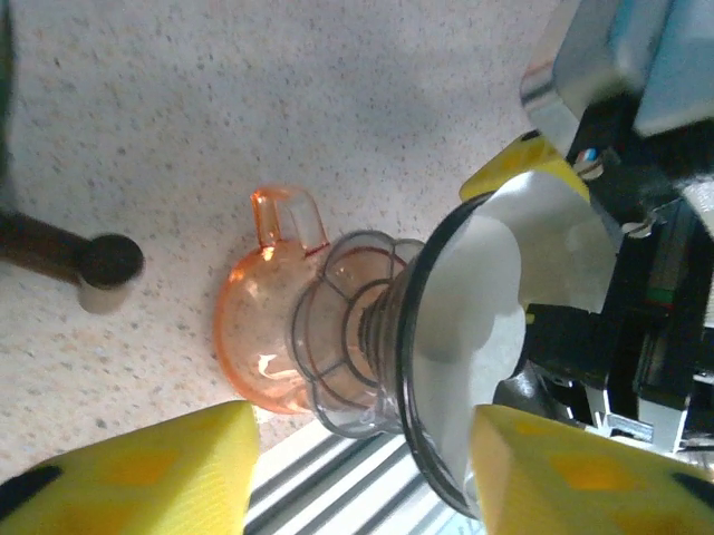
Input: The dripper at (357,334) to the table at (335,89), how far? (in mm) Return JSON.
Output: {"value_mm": 204}
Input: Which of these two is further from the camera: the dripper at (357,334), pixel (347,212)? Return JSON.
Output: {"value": "pixel (347,212)"}
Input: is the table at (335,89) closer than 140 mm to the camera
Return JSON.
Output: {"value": false}
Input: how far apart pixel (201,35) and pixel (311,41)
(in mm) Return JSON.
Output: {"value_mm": 79}
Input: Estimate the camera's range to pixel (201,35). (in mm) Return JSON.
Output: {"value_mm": 255}
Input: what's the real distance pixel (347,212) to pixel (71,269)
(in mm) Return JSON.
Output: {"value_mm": 196}
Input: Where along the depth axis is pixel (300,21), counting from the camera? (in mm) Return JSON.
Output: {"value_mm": 298}
